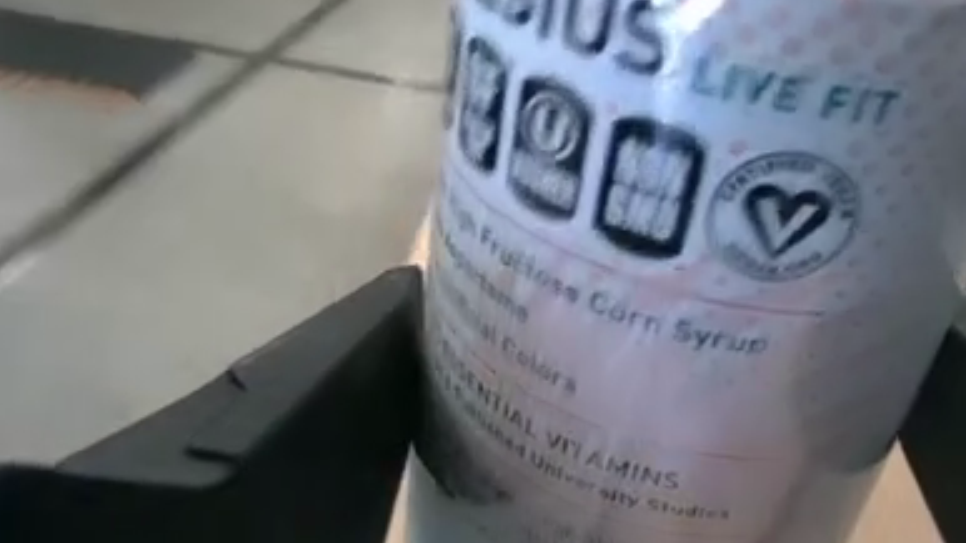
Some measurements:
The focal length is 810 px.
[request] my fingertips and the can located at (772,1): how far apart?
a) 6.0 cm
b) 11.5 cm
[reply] a
